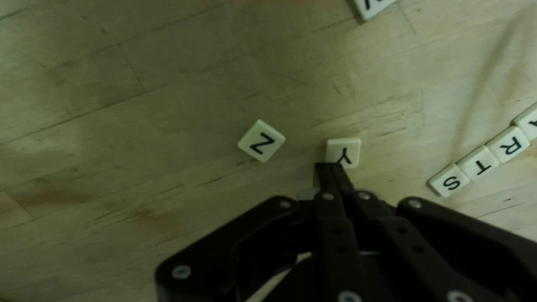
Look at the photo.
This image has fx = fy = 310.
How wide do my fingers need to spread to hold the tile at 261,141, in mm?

19 mm

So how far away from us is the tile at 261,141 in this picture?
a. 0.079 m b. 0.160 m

b. 0.160 m

